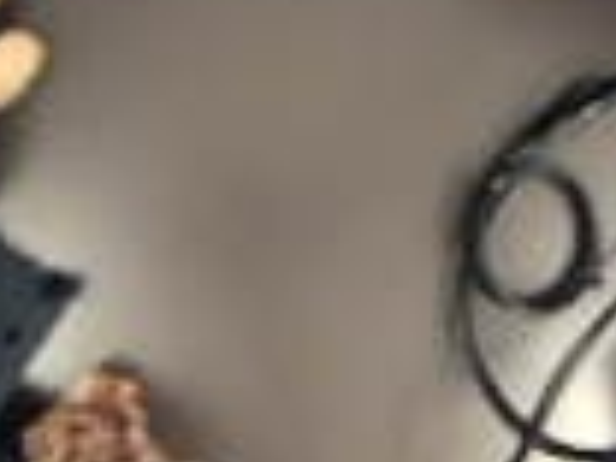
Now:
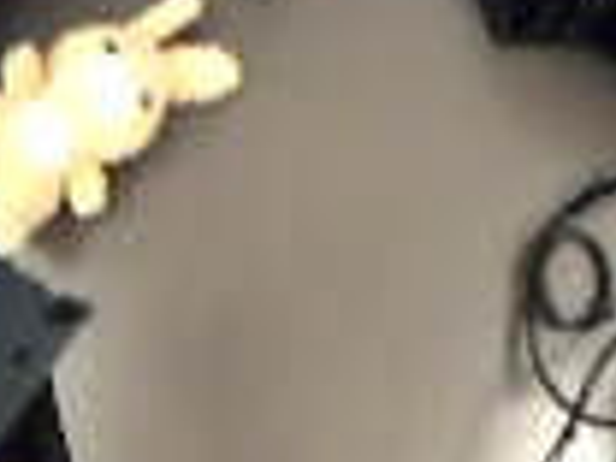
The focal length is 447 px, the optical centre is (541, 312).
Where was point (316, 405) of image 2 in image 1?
[206, 437]
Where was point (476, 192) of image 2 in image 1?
[379, 127]
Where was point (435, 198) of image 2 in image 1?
[315, 148]
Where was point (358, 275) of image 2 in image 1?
[221, 276]
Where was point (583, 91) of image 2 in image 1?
out of view
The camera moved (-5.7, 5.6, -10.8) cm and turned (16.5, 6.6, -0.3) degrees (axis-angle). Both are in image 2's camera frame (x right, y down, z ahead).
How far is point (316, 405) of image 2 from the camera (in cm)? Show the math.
Match in image 1: (206, 437)
Lens distortion: too large to triangulate
Estimated depth: about 25.4 cm
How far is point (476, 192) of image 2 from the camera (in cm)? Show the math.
Match in image 1: (379, 127)
Lens distortion: too large to triangulate
Estimated depth: about 32.0 cm
